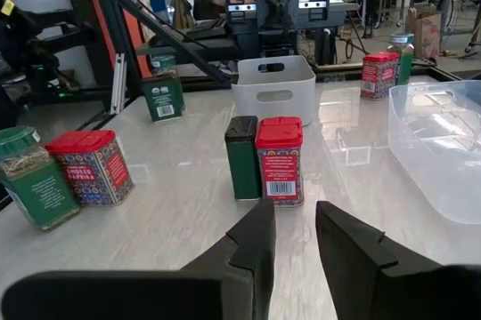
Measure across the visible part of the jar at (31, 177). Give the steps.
True size ≈ 11.0 cm
Edges: (1, 130), (59, 222)
Size in pixels = √((59 - 1)² + (222 - 130)²) = 109 px
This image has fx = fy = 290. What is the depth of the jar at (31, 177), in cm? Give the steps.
Distance = focal length × true size / size in pixels = 290 × 11.0 / 109 = 29.3 cm
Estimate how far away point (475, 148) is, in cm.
39.6
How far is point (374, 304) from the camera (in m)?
0.060
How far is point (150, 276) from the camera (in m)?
0.034
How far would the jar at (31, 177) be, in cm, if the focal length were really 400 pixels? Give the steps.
Distance = focal length × true size / size in pixels = 400 × 11.0 / 109 = 40.4 cm
